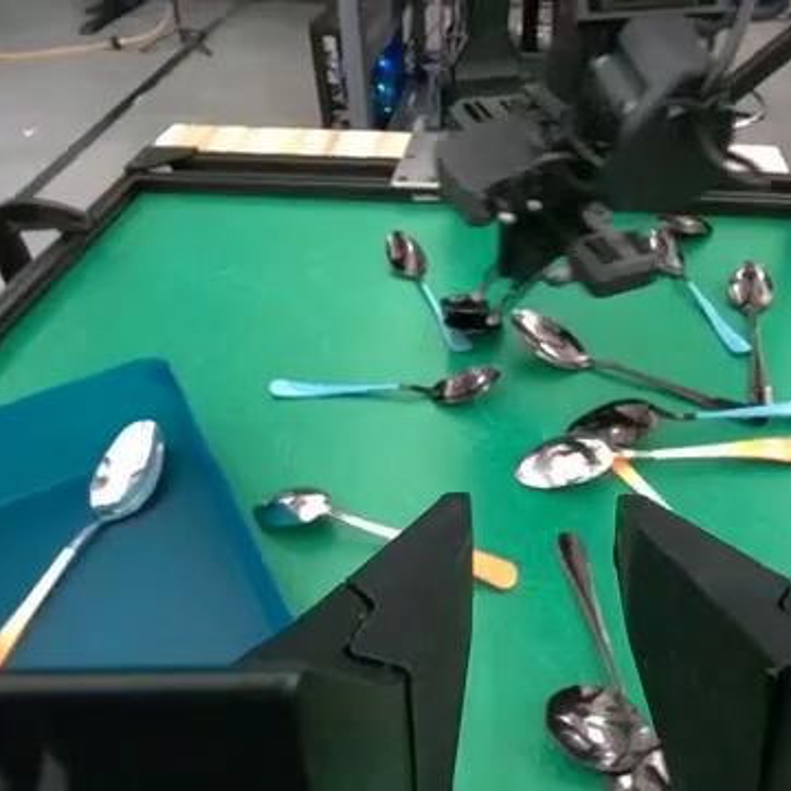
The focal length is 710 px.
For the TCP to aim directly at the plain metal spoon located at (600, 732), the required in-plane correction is 5 centimeters right and 20 centimeters down.
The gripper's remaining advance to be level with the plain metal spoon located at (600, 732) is 16 centimeters.
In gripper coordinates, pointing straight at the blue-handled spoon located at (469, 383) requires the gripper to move down.
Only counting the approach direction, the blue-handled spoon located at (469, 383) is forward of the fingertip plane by 39 centimeters.
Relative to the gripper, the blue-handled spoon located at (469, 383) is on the left.
